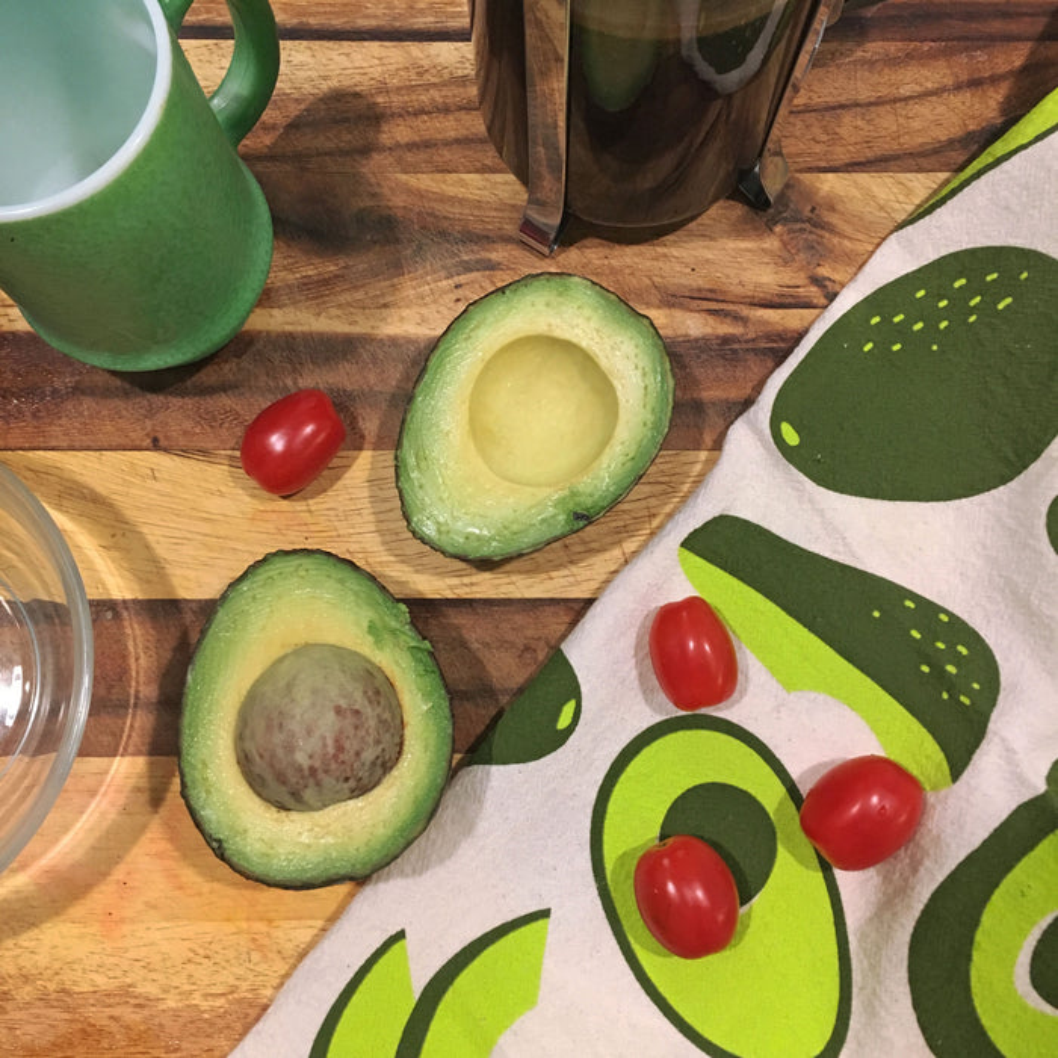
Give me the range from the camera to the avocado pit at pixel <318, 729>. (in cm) About 42.0 cm from the camera.
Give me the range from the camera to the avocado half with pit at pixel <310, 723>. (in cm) About 42.1 cm from the camera.
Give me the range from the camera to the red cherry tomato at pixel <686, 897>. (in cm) About 42.9 cm from the camera.
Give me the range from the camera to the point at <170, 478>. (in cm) About 48.3 cm from the camera.
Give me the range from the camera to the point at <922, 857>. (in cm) About 43.9 cm from the camera.
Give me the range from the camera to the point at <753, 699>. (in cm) About 45.6 cm from the camera.
